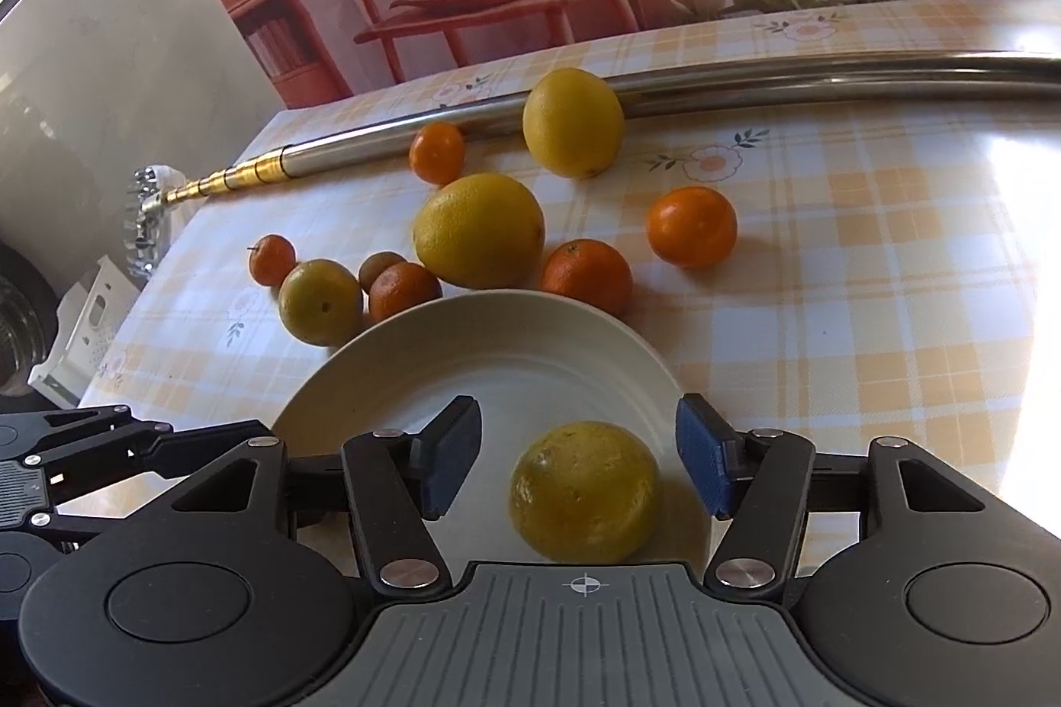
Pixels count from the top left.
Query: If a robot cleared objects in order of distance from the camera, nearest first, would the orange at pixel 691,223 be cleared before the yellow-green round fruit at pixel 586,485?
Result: no
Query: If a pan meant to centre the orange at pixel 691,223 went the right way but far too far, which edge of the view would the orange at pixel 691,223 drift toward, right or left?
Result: left
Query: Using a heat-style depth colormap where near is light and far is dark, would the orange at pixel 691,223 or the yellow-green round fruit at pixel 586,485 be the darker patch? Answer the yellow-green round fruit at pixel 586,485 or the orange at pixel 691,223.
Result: the orange
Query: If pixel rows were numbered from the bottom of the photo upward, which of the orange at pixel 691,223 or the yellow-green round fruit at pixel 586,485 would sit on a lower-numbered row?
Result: the yellow-green round fruit
